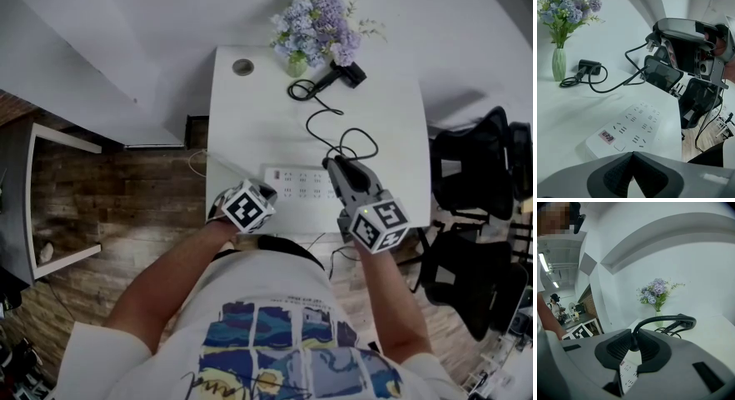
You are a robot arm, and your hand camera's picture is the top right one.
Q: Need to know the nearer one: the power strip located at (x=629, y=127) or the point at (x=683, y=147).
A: the power strip located at (x=629, y=127)
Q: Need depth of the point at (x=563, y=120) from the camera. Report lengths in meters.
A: 0.134 meters
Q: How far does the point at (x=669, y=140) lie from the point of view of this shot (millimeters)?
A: 187 millimeters
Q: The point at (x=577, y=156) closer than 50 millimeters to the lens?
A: nope
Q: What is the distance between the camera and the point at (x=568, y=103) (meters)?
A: 0.178 meters
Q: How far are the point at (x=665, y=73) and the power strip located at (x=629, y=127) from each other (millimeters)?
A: 1021 millimeters
